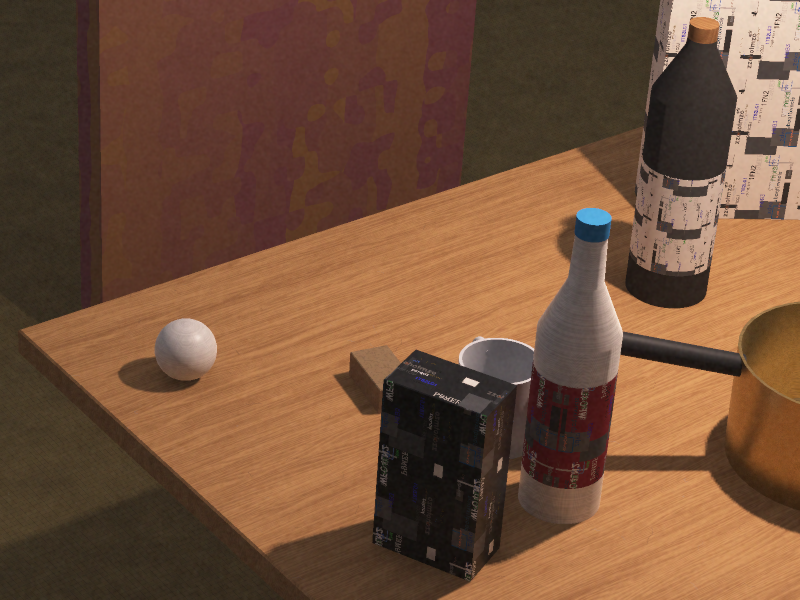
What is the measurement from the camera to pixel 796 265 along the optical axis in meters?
2.42

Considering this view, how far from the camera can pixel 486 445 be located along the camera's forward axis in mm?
1847

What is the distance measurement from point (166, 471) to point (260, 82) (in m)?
1.27

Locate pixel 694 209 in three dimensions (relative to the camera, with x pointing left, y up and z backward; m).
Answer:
(-0.304, 0.094, -2.268)

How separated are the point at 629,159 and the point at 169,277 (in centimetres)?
91.8

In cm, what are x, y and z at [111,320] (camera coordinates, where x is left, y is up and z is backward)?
(29.5, -2.1, -224.3)

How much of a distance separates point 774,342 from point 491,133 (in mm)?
1918

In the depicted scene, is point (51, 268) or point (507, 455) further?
point (51, 268)

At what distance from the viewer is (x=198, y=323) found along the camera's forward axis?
2140mm

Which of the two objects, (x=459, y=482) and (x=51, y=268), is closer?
(x=459, y=482)

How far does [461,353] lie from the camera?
2.07m

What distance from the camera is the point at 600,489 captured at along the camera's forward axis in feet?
6.58

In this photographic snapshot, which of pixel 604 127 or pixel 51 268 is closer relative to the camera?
pixel 51 268

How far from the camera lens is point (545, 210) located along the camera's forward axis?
249.5 centimetres

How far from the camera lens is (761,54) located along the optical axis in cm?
239.6

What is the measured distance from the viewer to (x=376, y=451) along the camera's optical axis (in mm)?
2077

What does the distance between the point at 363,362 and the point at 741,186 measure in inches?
22.35
